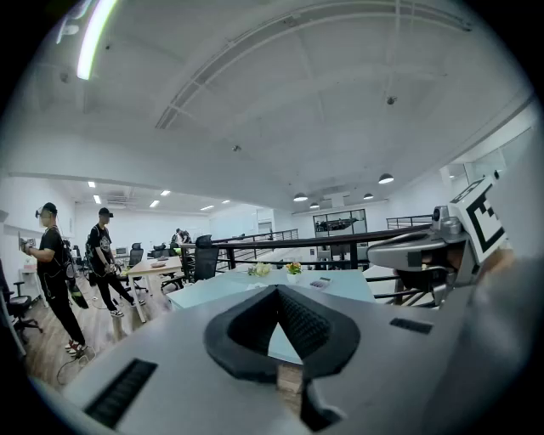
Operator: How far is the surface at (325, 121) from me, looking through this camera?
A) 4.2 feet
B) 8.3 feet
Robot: B) 8.3 feet
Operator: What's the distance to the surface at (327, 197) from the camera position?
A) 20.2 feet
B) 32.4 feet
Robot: A) 20.2 feet
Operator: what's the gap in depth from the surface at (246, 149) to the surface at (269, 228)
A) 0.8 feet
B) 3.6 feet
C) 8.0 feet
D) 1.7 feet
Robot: C) 8.0 feet
